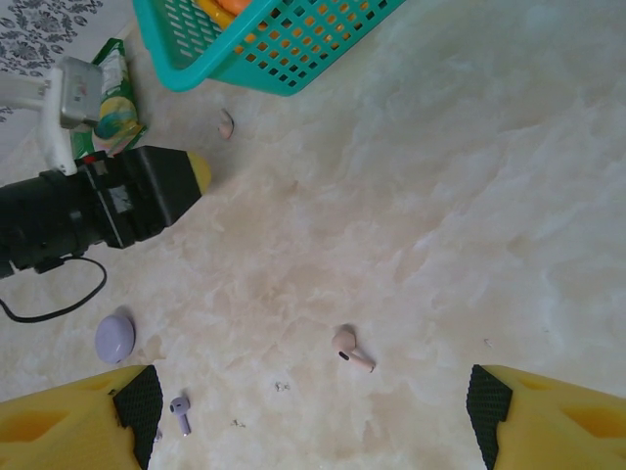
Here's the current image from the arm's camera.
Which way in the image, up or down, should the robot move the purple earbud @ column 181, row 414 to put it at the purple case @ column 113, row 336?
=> up
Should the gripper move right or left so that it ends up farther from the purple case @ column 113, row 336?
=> right
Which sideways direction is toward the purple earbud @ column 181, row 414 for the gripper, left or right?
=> left
